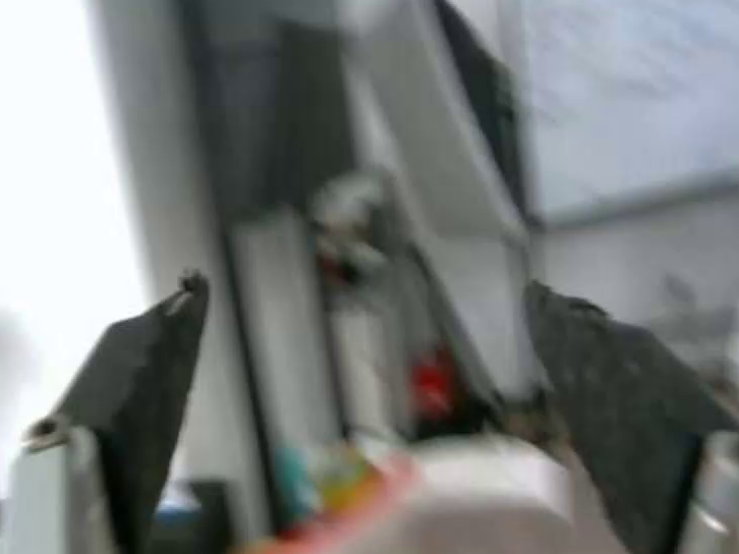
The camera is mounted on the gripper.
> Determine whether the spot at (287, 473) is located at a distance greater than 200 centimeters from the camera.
nope
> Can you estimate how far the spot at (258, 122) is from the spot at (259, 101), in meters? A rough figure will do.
about 0.03 meters
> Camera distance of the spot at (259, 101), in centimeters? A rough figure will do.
about 90 centimeters
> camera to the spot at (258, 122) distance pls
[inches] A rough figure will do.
about 35 inches
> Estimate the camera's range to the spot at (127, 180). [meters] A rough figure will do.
about 0.77 meters
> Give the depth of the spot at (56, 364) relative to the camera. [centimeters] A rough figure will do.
about 89 centimeters
